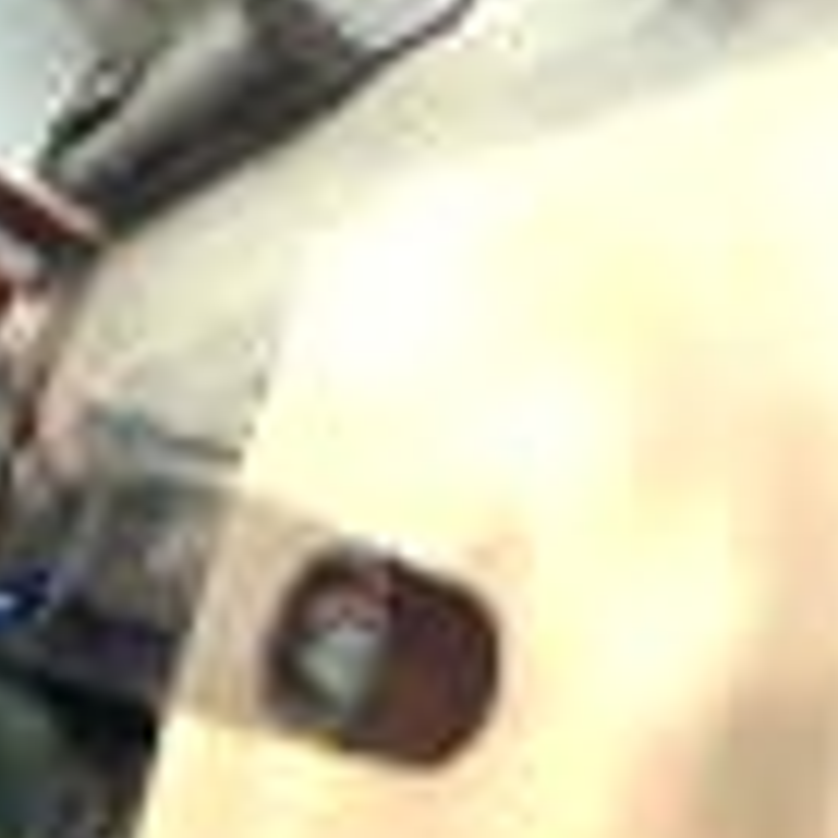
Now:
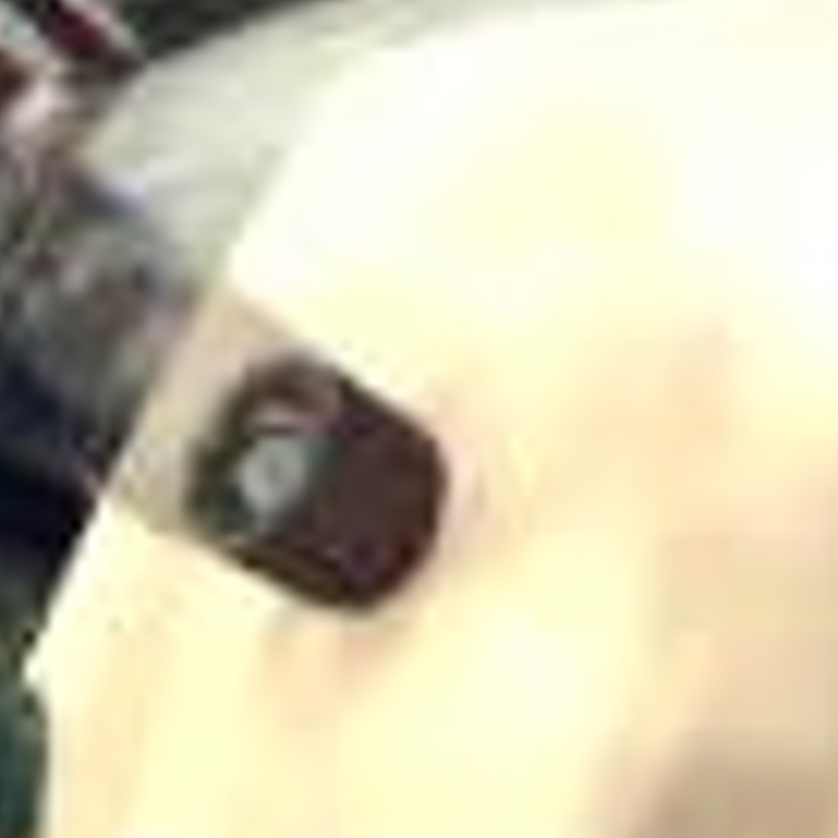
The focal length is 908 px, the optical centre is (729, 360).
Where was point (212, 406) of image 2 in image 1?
[273, 607]
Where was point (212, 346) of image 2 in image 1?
[253, 544]
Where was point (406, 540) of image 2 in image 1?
[474, 699]
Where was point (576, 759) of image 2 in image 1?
out of view
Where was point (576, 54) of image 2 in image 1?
[532, 191]
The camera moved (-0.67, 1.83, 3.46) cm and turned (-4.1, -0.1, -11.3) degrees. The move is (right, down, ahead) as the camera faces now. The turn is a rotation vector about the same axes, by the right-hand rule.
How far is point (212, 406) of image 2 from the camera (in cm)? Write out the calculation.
Match in image 1: (273, 607)
Lens distortion: too large to triangulate
Depth ≈ 35.1 cm
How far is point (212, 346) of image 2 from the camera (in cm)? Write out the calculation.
Match in image 1: (253, 544)
Lens distortion: too large to triangulate
Depth ≈ 35.2 cm
